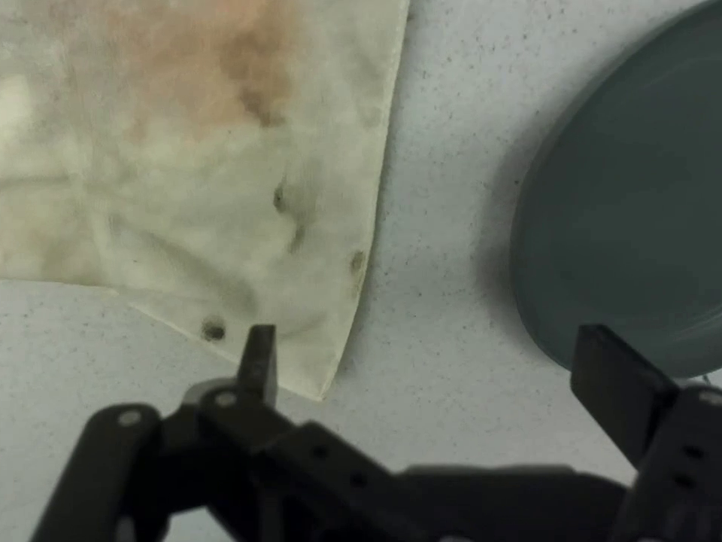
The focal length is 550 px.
the dark green plate range from camera	365 millimetres
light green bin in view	No
